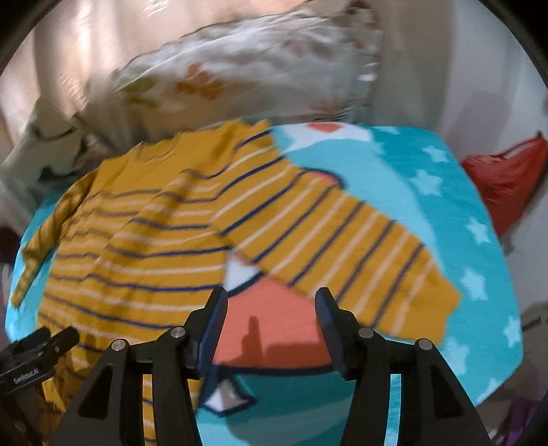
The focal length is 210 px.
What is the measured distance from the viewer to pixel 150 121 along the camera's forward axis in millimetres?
316

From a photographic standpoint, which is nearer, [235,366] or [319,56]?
[235,366]

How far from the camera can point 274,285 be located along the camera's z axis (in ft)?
0.76

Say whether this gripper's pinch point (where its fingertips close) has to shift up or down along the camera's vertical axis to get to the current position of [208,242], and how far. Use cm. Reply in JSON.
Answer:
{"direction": "up", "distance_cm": 2.8}

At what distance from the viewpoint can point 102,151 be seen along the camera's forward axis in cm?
38.6

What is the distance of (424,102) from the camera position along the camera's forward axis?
0.970 feet

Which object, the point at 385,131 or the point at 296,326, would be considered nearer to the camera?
the point at 296,326

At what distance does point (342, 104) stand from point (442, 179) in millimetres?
242

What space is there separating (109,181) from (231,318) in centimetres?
39.8

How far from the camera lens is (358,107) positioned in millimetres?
333

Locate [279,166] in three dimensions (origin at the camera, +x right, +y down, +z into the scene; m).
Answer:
(0.013, -0.102, 0.302)

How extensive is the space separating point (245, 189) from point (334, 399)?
27.2 cm

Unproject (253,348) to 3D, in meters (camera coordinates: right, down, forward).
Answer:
(-0.017, 0.115, 0.196)

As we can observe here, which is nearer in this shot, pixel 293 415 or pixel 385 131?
pixel 293 415

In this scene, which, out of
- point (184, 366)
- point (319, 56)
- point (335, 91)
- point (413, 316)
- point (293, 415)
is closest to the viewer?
point (184, 366)

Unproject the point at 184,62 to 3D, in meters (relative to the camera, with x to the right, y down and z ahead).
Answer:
(-0.145, -0.291, 0.246)

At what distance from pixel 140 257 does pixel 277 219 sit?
0.19 metres

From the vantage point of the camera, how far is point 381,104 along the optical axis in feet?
1.05

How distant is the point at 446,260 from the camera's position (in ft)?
0.72

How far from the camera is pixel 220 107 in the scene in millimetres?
310

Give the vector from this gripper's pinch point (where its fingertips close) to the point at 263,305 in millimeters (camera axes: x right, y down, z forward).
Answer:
(-9, 38, 91)

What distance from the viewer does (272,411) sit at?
0.16m

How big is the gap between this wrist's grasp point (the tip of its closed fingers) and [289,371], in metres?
0.11

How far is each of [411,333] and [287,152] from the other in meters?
0.33

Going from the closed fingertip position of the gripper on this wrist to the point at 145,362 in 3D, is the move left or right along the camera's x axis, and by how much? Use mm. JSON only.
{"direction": "left", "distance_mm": 47}

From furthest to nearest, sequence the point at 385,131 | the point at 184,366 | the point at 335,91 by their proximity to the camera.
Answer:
1. the point at 385,131
2. the point at 335,91
3. the point at 184,366

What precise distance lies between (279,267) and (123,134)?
46.8 centimetres
